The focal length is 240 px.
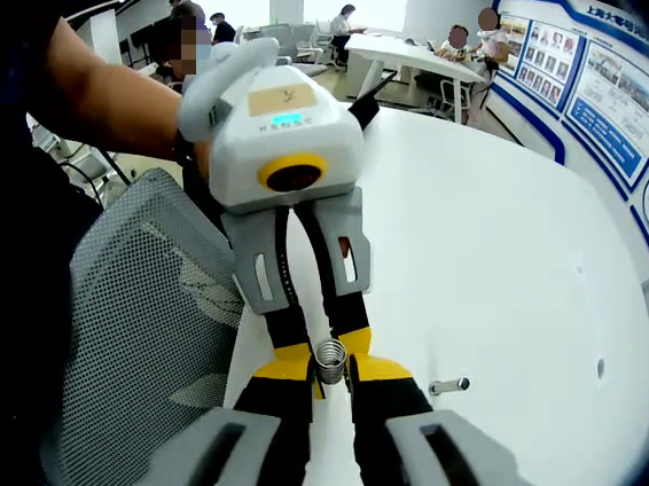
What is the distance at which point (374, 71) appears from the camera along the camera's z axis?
4.996ft

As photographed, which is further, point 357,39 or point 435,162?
point 357,39

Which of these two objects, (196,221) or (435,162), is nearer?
(196,221)

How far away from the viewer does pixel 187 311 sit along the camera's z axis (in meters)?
0.213

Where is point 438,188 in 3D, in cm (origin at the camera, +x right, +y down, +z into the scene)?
(19.5, -9.4, 37.5)

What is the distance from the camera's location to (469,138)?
515 millimetres

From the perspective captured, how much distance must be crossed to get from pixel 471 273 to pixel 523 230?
181 millimetres

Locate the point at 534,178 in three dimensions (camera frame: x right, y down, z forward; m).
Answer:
(0.553, -0.171, 0.442)

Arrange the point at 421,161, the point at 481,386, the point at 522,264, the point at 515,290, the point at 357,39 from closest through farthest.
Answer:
the point at 481,386
the point at 515,290
the point at 522,264
the point at 421,161
the point at 357,39

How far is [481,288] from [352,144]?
280mm

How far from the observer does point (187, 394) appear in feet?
0.610

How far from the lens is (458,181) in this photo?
392 mm

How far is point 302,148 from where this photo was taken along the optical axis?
3.17 inches

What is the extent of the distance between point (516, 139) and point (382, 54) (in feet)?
7.065

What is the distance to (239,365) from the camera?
21.2 cm

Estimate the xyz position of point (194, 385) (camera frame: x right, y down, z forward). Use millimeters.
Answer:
(-140, 151, 198)

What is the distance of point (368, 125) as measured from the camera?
0.501 m

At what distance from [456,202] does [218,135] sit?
0.384 meters

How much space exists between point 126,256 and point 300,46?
3.415 meters

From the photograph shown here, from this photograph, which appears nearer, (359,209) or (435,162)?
(359,209)

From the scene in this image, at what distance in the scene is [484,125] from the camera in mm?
2316

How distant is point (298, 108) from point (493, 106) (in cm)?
409.3

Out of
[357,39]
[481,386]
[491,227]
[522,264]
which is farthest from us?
[357,39]
